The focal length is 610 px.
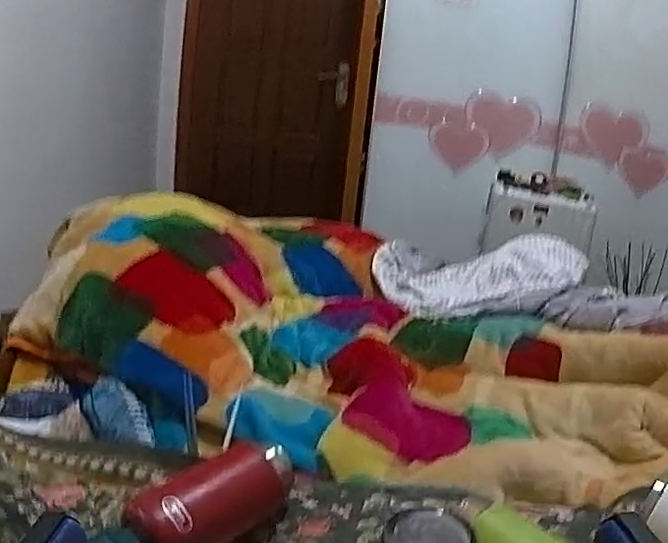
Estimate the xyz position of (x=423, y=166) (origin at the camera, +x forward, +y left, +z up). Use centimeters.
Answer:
(225.6, -33.7, 40.1)

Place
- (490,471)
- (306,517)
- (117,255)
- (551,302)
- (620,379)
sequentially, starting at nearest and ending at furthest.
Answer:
1. (306,517)
2. (490,471)
3. (620,379)
4. (117,255)
5. (551,302)

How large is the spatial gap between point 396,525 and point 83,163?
221.0cm

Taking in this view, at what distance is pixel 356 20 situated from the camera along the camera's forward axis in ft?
8.826

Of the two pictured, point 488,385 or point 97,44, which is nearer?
point 488,385

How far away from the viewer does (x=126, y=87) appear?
8.153 ft

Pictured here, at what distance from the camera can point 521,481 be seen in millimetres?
620

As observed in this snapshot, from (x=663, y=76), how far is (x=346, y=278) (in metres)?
1.723

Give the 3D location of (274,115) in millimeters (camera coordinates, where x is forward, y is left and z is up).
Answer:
(2864, 286, 761)

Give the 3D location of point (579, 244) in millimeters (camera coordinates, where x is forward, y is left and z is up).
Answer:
(1910, -815, 104)

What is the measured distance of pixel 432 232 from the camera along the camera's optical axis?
2.310 meters

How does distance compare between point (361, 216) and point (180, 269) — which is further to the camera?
point (361, 216)

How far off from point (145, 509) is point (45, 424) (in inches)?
17.10

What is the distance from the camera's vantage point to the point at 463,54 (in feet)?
6.967

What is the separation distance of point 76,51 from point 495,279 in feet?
5.693

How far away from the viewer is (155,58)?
8.971ft

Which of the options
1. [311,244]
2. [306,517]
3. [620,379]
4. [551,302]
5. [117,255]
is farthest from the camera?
[311,244]

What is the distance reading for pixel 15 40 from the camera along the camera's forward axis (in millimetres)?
1583

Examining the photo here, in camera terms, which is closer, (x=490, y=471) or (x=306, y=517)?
(x=306, y=517)

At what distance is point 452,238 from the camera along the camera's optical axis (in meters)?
2.305

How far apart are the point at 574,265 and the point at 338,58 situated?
6.376ft

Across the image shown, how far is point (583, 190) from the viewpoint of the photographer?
1.967 meters

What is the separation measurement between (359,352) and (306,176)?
7.135 feet
